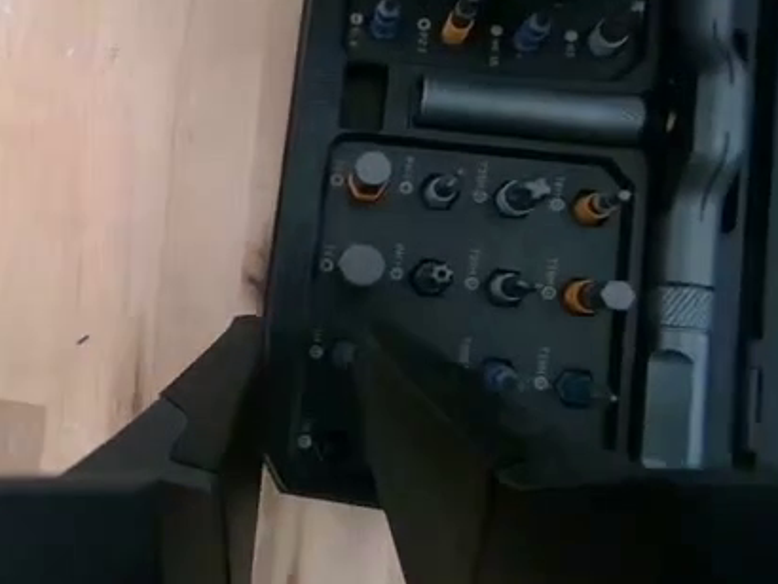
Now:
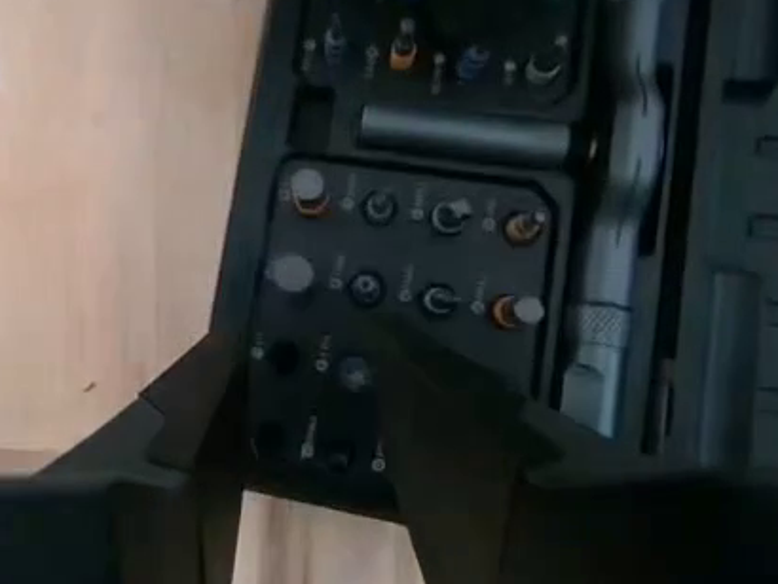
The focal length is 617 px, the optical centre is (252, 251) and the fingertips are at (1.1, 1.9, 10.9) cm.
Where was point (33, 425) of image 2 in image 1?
[21, 377]
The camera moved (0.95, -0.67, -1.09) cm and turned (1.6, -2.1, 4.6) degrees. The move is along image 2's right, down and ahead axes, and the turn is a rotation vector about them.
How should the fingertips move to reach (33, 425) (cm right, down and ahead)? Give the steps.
In image 1: (21, 377)
Lens distortion: small
With the camera's turn undone = (21, 377) rotated by (-1.6, 2.1, -4.6) degrees = (56, 410)
Shift in x = 56 − 33 = 23 px
Pixels from centre = 56 − 252 = -196 px
Depth = (focal length × move right − pixels from centre × move ahead) / shift = (617 × 0.95 − (-196) × (-1.09)) / 23 = (586.15 − 213.64) / 23 = 372.51 / 23 = 16.2 cm
Right of the camera = (x − centre x) × depth / focal length = (33 − 252) × 16.2 / 617 = -5.8 cm
Down from the camera = (y − centre y) × depth / focal length = (425 − 251) × 16.2 / 617 = 4.6 cm
Offset = (right, down, depth) − fingertips = (-5.8, 4.6, 16.2) − (1.1, 1.9, 10.9) = (-6.9, 2.7, 5.3) cm
Between the fingers? no
